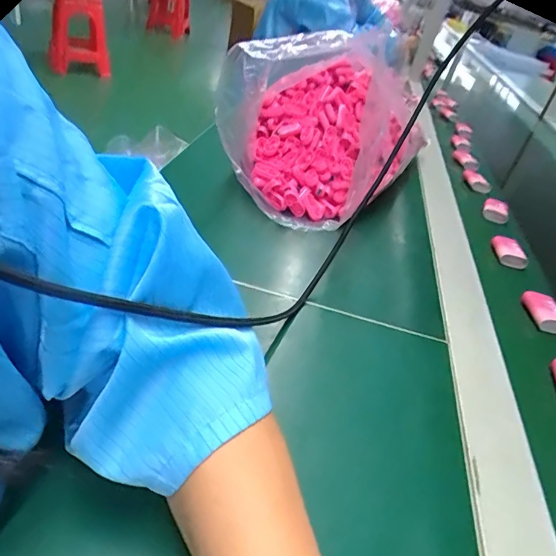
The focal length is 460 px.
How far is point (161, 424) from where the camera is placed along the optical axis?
8.42 inches

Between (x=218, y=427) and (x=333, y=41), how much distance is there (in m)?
0.47

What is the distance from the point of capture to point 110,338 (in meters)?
0.21

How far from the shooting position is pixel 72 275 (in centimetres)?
20.1

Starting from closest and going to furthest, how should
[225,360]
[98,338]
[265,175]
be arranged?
[98,338], [225,360], [265,175]

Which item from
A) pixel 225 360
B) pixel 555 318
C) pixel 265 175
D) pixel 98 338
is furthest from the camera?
pixel 265 175

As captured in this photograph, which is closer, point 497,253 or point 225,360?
point 225,360

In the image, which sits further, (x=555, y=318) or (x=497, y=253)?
(x=497, y=253)

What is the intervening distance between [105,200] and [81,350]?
7.4 centimetres

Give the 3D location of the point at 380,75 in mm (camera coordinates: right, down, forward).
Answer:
(136, -268, 612)

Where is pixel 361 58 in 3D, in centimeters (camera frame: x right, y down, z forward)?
(11.1, -29.3, 61.7)

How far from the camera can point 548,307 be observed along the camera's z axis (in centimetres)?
47.8

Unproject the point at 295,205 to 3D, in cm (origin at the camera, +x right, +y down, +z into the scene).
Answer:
(2.1, -8.6, 54.6)

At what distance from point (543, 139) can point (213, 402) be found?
1430mm

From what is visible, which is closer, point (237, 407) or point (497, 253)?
point (237, 407)

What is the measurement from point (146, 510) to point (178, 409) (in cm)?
8.6

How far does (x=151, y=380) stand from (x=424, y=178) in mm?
676

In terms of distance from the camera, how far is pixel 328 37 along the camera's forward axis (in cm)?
52.7

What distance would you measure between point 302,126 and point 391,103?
114 millimetres

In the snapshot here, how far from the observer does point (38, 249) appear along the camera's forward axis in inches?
7.53

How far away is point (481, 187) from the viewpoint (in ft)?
2.47

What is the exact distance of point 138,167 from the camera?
0.873ft

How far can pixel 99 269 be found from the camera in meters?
0.21
